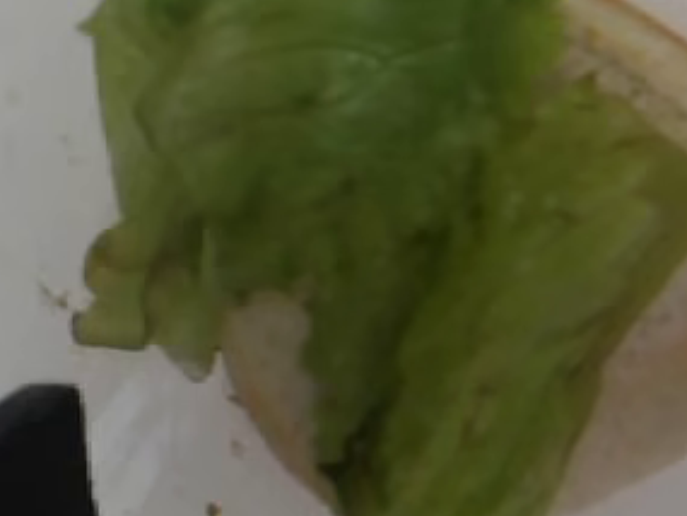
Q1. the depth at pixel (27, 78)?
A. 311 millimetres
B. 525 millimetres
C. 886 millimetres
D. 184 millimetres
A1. D. 184 millimetres

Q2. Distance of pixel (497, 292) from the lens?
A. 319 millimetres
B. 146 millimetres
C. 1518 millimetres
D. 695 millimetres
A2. B. 146 millimetres

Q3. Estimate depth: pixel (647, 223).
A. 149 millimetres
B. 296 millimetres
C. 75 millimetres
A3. A. 149 millimetres

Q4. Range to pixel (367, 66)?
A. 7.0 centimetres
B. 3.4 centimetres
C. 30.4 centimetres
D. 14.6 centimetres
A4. D. 14.6 centimetres

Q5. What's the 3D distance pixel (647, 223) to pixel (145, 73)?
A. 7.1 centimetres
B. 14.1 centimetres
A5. A. 7.1 centimetres

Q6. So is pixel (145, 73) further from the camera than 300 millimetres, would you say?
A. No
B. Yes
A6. A. No

